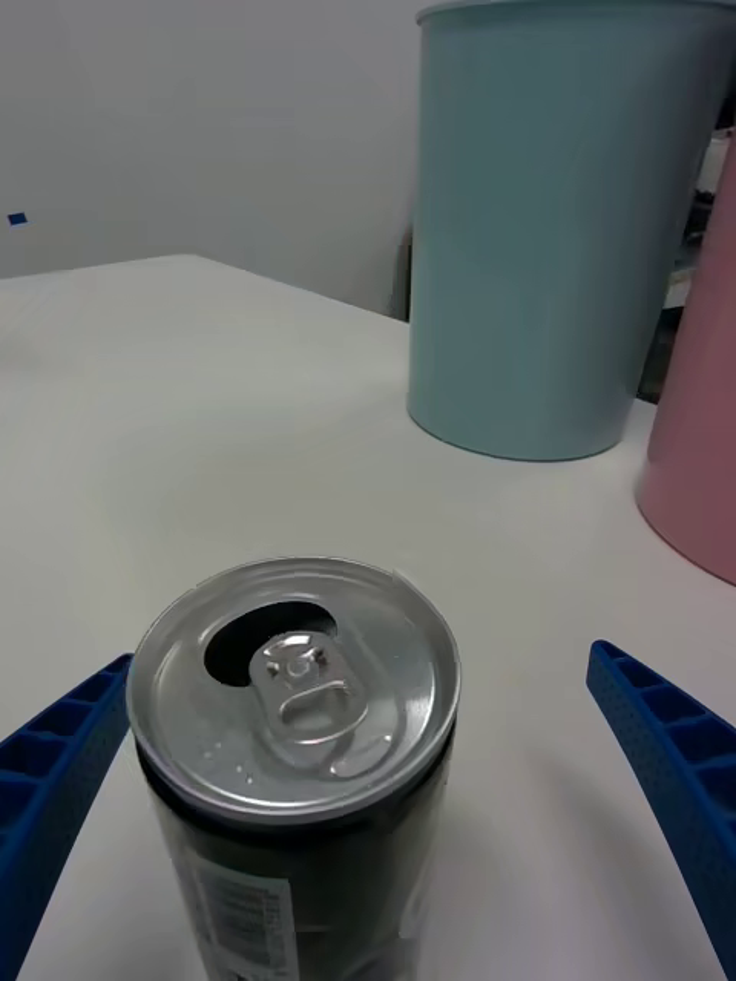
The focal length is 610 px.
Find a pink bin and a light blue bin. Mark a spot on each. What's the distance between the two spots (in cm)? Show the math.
Pink bin: pixel (699, 399), depth ≈ 26.2 cm
Light blue bin: pixel (558, 215), depth ≈ 28.9 cm
Offset across the image ≈ 10.7 cm
Depth offset = 28.9 − 26.2 = 2.7 cm
Total distance = √(offset across the image² + depth offset²) = √(10.7² + 2.7²) = 11.0 cm
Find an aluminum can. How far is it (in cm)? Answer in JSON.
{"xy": [295, 744], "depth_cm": 8.5}
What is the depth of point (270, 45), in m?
1.31
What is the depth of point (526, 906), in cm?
15.8
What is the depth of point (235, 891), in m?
0.09
